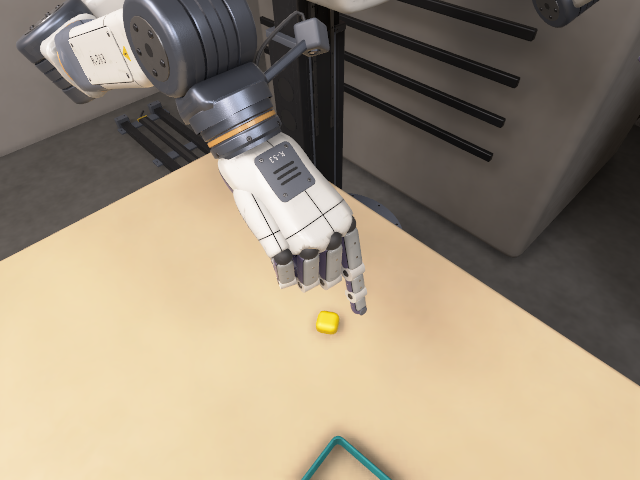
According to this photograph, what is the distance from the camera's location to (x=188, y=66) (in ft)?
0.881

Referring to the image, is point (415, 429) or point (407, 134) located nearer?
point (415, 429)

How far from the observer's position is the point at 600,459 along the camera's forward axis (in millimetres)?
406

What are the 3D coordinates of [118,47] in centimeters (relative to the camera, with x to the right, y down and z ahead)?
(-15.9, -15.2, 32.1)

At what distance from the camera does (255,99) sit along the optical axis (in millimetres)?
289

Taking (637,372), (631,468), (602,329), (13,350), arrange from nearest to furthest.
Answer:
1. (631,468)
2. (13,350)
3. (637,372)
4. (602,329)

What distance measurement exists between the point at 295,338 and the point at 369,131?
148.2cm

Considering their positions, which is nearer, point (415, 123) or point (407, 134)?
point (415, 123)

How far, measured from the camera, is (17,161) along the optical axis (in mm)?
2176

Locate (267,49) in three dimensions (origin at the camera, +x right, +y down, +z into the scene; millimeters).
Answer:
(-246, -891, 1908)

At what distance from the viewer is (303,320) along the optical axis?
519mm

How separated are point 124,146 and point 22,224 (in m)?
0.648

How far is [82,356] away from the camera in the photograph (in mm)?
494

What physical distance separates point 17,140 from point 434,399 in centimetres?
260.6

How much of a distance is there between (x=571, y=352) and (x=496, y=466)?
0.170 m

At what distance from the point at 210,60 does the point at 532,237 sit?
1.583 m

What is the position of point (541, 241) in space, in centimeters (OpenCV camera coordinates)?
(92.8, 0.6, 170.8)

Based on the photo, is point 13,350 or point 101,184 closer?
point 13,350

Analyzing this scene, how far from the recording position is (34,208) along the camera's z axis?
192.9 cm

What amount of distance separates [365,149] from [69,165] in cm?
154.6

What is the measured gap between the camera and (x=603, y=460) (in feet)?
1.328

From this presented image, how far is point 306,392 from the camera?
1.502 feet

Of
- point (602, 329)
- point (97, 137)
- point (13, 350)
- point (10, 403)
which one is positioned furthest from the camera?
point (97, 137)
